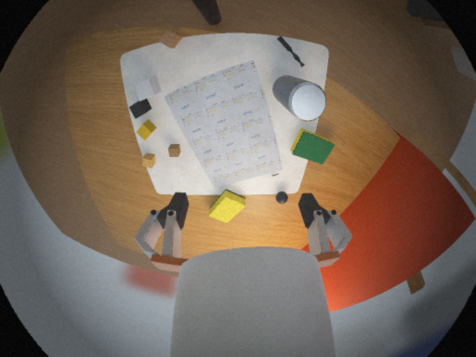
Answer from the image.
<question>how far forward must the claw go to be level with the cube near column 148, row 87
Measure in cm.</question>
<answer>21.9 cm from the fingertips.</answer>
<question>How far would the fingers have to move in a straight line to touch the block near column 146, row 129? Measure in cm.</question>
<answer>Roughly 31.4 cm.</answer>
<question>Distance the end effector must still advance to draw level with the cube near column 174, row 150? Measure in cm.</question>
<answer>Around 23.6 cm to go.</answer>
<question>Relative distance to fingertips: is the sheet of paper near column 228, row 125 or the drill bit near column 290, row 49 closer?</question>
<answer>It's the sheet of paper that's closer.</answer>
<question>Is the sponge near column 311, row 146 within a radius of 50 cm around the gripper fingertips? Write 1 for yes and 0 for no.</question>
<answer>1</answer>
